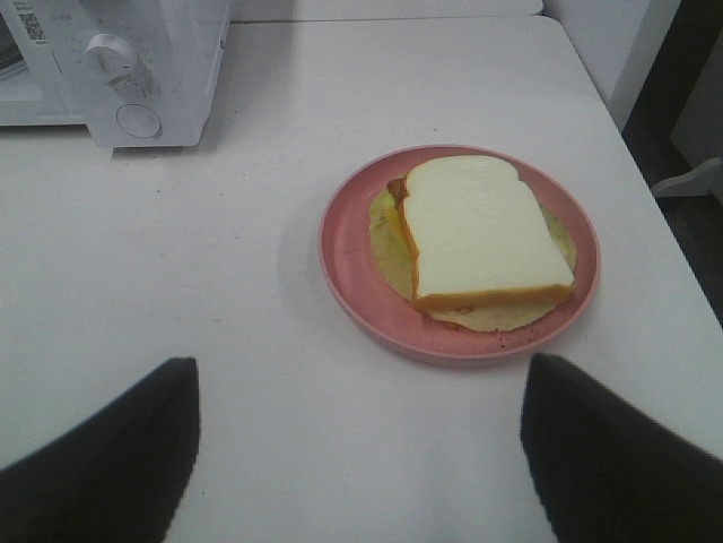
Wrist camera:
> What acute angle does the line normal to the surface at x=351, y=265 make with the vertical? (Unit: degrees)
1
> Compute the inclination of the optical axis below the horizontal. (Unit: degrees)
53
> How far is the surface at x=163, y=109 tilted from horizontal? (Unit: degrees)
89
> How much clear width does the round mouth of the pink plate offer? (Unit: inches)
7.7
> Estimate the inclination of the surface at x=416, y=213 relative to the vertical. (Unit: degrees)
88
